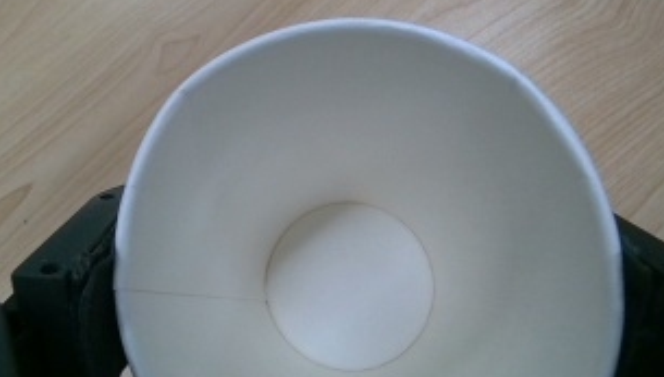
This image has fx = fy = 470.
distance the point at (205,18) and the point at (641,66)
(in metres) Answer in a sentence. The real-world distance between the point at (205,18) and the point at (641,66) is approximately 0.160 meters.
how far away is the point at (90,73) from the camera in this shot
(in metres) Answer in a sentence. Seen from the camera, the point at (90,73) lies at a depth of 0.175 meters.
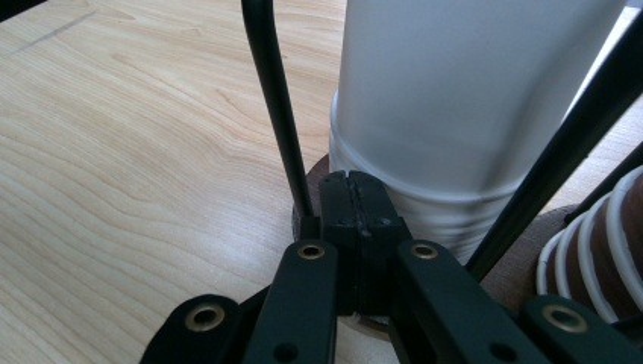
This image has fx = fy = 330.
distance the point at (375,279) and the point at (355,158)
(in metres) Answer in a sentence. The real-world distance between the point at (375,279) and the point at (355,158) is approximately 0.034 meters.
how far away is the point at (414,255) from the camera in this shot
(in metres) Answer in a sentence. Seen from the camera, the point at (414,255) lies at a depth of 0.068 meters.
